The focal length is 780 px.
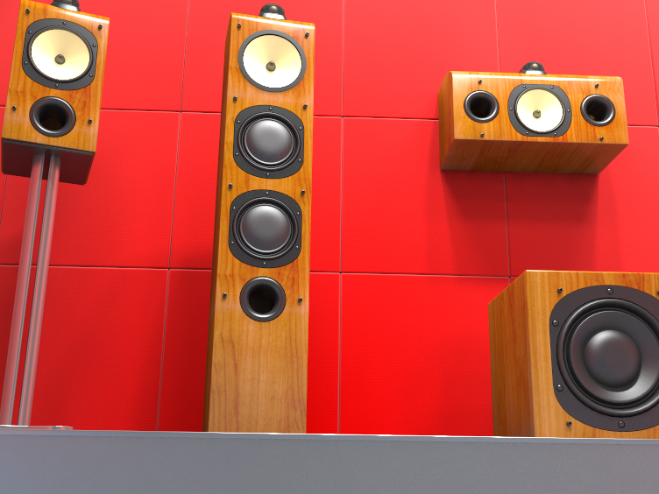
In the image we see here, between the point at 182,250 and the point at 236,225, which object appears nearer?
the point at 236,225

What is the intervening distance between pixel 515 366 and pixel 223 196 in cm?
75

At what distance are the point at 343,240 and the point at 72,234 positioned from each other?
2.60 feet

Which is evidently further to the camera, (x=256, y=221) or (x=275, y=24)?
(x=275, y=24)

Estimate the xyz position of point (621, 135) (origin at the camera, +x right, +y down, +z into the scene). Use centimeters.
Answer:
(82, -31, 218)

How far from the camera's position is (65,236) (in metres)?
2.27

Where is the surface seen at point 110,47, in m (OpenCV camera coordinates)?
(-0.69, -0.63, 2.45)

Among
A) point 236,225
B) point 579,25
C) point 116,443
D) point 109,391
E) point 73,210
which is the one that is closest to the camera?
point 116,443

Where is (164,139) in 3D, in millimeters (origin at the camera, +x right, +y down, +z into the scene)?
(-503, -327, 2370)

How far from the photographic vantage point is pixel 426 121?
242cm

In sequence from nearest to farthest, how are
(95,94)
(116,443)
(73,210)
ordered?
1. (116,443)
2. (95,94)
3. (73,210)

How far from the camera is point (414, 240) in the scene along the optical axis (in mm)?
2310

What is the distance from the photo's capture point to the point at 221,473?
1350 millimetres

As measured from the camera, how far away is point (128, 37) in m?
2.46

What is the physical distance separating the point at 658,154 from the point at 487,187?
1.82ft

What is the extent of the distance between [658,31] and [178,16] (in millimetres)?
1562

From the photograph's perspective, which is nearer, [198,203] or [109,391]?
[109,391]

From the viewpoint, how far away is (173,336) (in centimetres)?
221

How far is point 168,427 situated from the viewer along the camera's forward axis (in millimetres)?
2133

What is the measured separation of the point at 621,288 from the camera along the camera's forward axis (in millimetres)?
1653

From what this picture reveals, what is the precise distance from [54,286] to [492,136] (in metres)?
1.31

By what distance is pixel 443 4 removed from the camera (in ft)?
8.33

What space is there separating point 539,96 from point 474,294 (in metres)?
0.60
